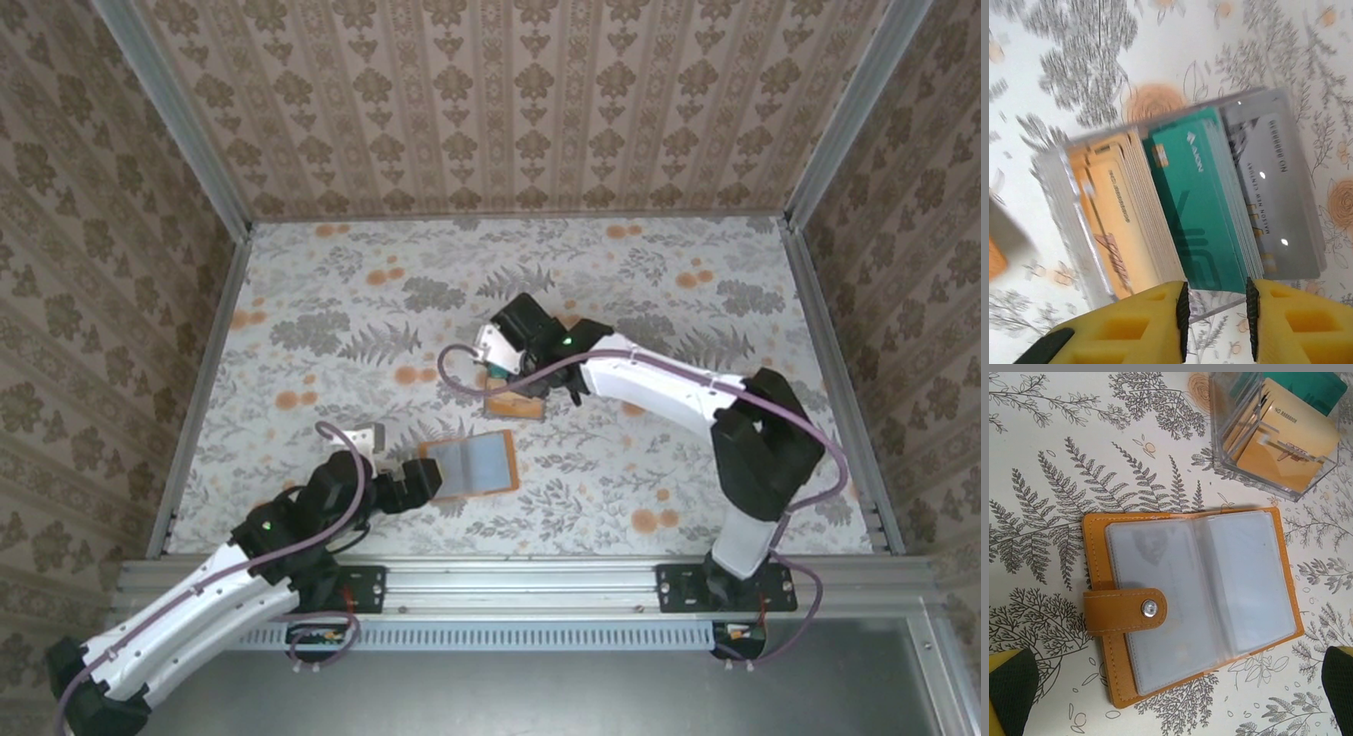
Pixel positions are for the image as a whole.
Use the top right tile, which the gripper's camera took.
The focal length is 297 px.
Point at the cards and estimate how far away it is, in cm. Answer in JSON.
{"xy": [1198, 205], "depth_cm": 14.3}
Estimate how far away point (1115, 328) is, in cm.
7.0
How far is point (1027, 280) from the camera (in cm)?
16.4
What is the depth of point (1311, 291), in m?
0.240
